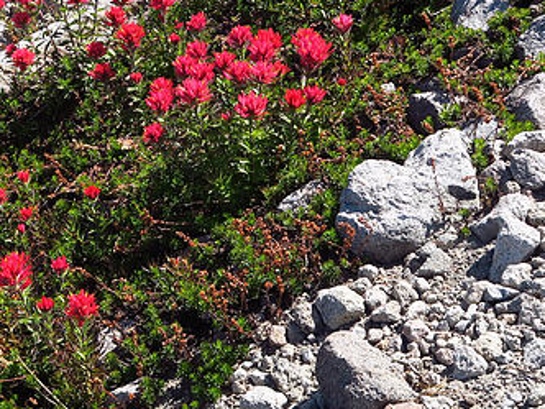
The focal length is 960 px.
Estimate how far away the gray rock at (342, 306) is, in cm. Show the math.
Edge pixels: (313, 308), (365, 308)
Physical span: about 24.2 cm
Span in pixels = 365 - 313 = 52 px
Distance = focal length * physical span / span in pixels = 960 * 24.2 / 52 = 446.8 cm
